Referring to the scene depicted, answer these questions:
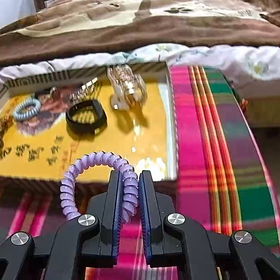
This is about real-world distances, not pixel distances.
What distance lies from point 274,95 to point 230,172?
1.526 ft

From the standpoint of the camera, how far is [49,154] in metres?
0.26

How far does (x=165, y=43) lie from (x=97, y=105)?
0.41 metres

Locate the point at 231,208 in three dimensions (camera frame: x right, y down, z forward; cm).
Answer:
(8.9, 6.8, 19.1)

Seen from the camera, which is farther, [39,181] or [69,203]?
[39,181]

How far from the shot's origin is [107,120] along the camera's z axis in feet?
0.97

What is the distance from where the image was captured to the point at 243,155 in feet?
0.76

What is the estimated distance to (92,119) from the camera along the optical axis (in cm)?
30.1

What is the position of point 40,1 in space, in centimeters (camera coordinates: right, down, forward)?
(-117.4, -163.7, 200.7)

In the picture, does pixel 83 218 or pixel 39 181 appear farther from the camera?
pixel 39 181

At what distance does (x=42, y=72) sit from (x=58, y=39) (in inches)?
8.93

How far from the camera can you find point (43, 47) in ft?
2.23

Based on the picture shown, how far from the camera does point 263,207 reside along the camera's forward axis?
18.4 centimetres

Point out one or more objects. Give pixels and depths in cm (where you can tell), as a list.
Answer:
- yellow tray (24,179): 20.0 cm
- purple coil bracelet (95,161)
- plaid cloth (229,154): 23.6 cm
- blue coil bracelet (28,109)
- black band (86,115)

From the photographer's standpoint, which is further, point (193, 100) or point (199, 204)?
point (193, 100)

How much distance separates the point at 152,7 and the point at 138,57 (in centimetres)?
63.3

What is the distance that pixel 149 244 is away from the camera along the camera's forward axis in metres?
0.07

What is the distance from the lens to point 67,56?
618 mm
